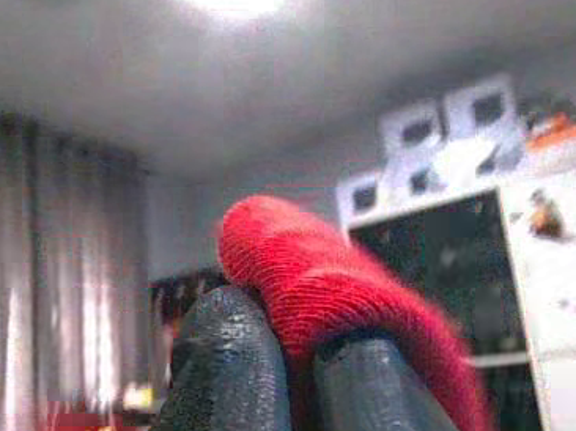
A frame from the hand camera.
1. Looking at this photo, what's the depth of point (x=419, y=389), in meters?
0.070 m.
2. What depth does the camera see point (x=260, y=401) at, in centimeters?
6.4 cm.
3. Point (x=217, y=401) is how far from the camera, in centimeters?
6.3 cm.
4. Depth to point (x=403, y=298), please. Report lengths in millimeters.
81 mm.
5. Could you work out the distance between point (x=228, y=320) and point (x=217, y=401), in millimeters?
12 mm.
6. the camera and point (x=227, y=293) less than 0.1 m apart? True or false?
True.
